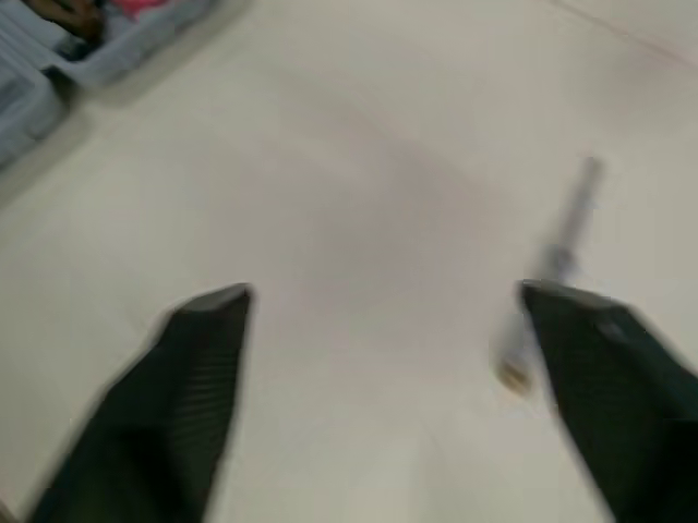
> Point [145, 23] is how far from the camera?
9.4 inches.
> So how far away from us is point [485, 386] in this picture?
7.1 inches.
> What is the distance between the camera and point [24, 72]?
9.1 inches.
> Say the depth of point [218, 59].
9.8 inches.
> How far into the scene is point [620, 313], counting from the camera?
2.9 inches.
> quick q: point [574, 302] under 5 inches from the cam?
Yes.
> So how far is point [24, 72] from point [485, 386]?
11.3 inches.
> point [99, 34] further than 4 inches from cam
Yes.
